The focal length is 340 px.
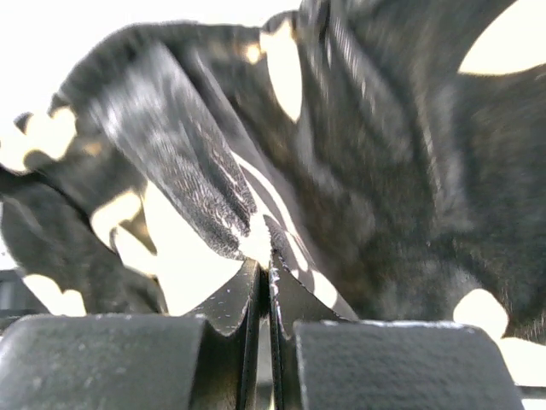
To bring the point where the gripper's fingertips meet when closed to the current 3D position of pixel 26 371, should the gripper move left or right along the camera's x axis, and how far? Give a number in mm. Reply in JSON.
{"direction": "left", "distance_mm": 19}

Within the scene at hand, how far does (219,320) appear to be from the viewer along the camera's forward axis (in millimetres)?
73

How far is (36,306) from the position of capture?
1.336 feet

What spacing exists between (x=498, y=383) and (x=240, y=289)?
71 millimetres

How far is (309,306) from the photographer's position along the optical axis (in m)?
0.085

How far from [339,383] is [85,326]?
0.026 meters

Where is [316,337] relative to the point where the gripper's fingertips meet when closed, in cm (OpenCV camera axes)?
(0.8, -0.7, -11.5)

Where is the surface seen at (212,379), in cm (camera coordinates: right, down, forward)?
(-0.7, 1.9, 3.7)

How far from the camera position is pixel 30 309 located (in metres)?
0.404

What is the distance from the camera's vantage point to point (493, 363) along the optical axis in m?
0.032

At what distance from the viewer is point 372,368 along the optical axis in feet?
0.103

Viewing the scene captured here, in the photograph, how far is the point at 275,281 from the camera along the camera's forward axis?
0.339ft

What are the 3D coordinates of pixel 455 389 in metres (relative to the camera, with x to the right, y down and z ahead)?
(0.017, 0.017, 0.030)

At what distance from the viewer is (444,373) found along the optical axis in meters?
0.031

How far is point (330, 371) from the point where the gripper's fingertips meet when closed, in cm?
11.8

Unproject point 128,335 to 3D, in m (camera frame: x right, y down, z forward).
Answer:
(-0.015, 0.013, 0.033)

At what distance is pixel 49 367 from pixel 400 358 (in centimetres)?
3.3

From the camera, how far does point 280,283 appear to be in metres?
0.101
